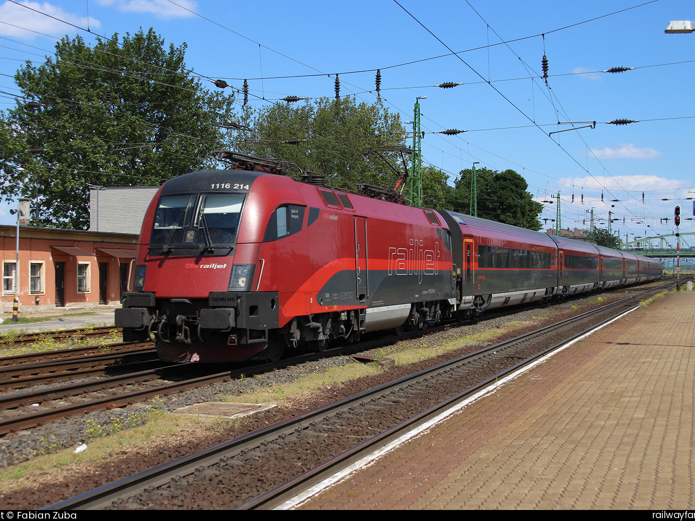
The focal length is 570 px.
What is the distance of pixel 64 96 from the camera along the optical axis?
4486 cm

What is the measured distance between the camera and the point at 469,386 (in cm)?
1044

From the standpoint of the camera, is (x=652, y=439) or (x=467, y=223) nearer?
(x=652, y=439)

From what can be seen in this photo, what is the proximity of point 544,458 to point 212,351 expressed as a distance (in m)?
6.54

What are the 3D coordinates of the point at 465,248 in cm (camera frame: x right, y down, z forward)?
(421, -42, 2049)

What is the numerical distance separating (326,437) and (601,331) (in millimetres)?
15259

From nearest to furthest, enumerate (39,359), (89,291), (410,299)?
(39,359), (410,299), (89,291)

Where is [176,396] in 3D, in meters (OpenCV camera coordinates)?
(-2.78, 2.20, 9.26)

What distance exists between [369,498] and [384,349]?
10.0 meters

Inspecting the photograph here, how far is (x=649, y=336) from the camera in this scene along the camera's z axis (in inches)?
712

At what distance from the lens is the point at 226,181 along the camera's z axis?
429 inches

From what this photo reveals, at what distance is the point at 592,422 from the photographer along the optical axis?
769 cm

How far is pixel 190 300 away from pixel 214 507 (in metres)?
5.83

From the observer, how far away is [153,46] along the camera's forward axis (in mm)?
47572

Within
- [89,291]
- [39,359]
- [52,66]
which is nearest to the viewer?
[39,359]

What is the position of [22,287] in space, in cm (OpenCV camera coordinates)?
(-1439, 119, 2518)

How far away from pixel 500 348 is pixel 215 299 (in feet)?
28.3

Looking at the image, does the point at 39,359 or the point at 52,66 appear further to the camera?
the point at 52,66

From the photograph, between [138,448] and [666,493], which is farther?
[138,448]

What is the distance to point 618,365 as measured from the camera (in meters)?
12.5

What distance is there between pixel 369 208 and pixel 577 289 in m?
28.7

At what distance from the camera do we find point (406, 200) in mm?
18822

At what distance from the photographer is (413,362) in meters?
13.0
